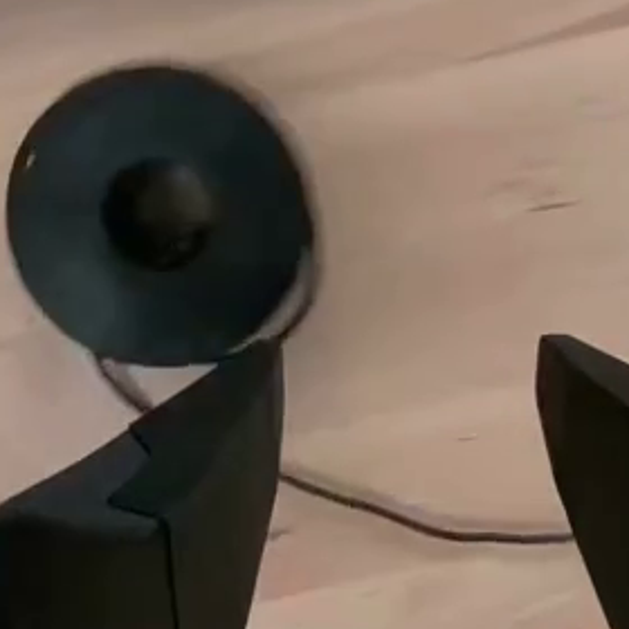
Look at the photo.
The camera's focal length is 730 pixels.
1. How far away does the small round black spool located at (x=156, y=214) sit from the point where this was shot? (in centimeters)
The camera is 18.2 centimeters from the small round black spool located at (x=156, y=214).
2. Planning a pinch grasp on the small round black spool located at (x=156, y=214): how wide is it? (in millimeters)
The small round black spool located at (x=156, y=214): about 71 millimeters.
